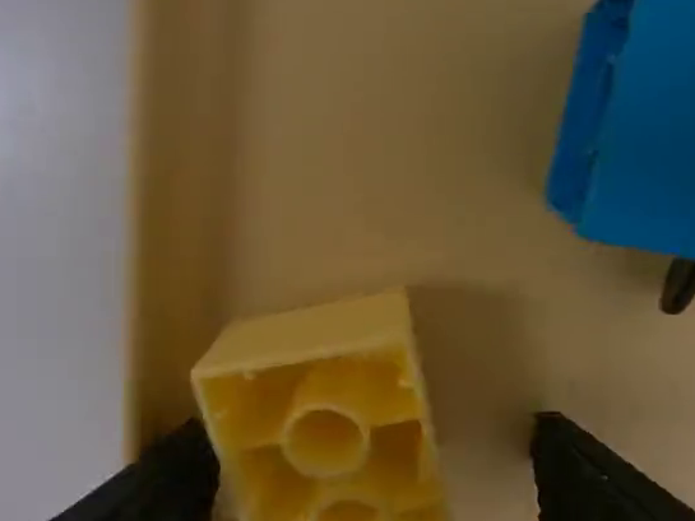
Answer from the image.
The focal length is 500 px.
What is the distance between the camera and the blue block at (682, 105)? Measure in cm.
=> 5.3 centimetres.
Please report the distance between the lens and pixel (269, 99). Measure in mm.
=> 87 millimetres.
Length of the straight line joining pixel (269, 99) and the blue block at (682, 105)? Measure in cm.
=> 6.2 centimetres.
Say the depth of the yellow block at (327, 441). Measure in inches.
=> 3.1 inches.
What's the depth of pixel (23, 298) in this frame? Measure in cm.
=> 10.2 centimetres.
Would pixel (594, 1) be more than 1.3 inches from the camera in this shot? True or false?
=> True.
